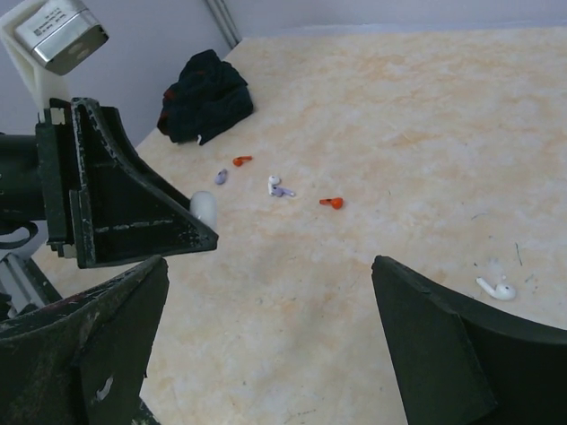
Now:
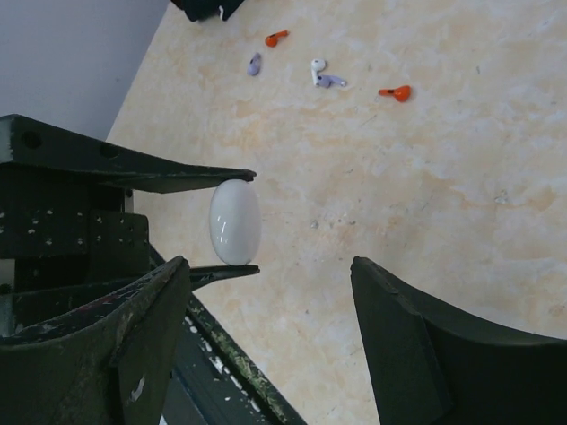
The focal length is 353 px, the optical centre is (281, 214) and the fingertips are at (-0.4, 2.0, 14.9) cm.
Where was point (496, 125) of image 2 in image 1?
[403, 227]
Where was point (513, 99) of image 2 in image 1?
[413, 211]
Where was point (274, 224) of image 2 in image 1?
[221, 302]
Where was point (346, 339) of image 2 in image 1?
[282, 407]
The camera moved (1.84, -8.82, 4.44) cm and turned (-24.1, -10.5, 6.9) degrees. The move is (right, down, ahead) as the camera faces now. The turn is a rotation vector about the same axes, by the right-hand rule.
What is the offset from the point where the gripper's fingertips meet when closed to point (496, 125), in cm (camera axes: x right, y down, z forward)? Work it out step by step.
In image 1: (403, 227)
Lens distortion: small
With the camera's turn undone = (403, 227) rotated by (24.1, 10.5, -6.9) degrees = (488, 42)
Disparity in y = 42 - 125 = -83 px
Pixels from centre = 42 - 214 = -172 px
Depth = (focal length * move down - pixels from centre * move ahead) / disparity = (353 * (-8.82) - (-172) * 4.44) / (-83) = (-3113.46 - (-763.68)) / (-83) = -2349.78 / (-83) = 28.3 cm
Right of the camera ~ 17.5 cm
Down from the camera ~ -7.3 cm
From the fingertips = (right, down, depth) - fingertips = (17.5, -7.3, 28.3) - (-0.4, 2.0, 14.9) = (17.9, -9.3, 13.4) cm
Between the fingers? no
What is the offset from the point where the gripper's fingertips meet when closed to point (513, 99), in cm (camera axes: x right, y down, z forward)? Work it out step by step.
In image 1: (413, 211)
Lens distortion: small
With the camera's turn undone = (413, 211) rotated by (24.1, 10.5, -6.9) degrees = (503, 19)
Disparity in y = 19 - 99 = -80 px
Pixels from centre = 19 - 214 = -195 px
Depth = (focal length * move down - pixels from centre * move ahead) / disparity = (353 * (-8.82) - (-195) * 4.44) / (-80) = (-3113.46 - (-865.8)) / (-80) = -2247.66 / (-80) = 28.1 cm
Right of the camera ~ 18.8 cm
Down from the camera ~ -9.2 cm
From the fingertips = (right, down, depth) - fingertips = (18.8, -9.2, 28.1) - (-0.4, 2.0, 14.9) = (19.2, -11.2, 13.2) cm
Between the fingers? no
